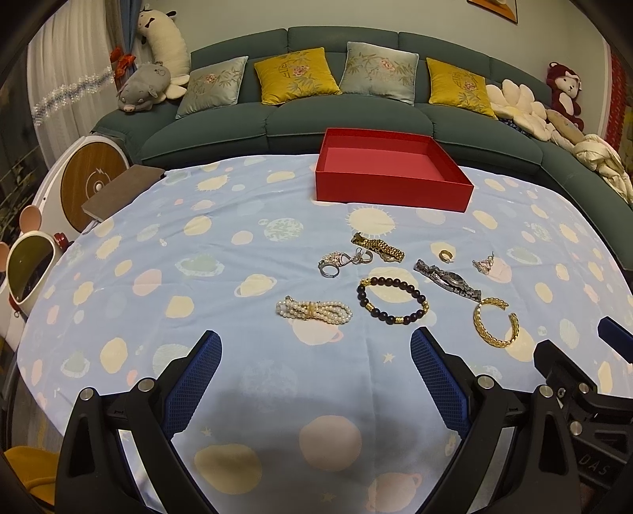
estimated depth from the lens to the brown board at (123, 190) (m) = 0.424
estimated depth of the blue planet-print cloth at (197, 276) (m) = 0.264
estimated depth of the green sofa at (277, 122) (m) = 0.875
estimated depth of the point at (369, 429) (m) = 0.152
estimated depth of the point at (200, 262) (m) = 0.280
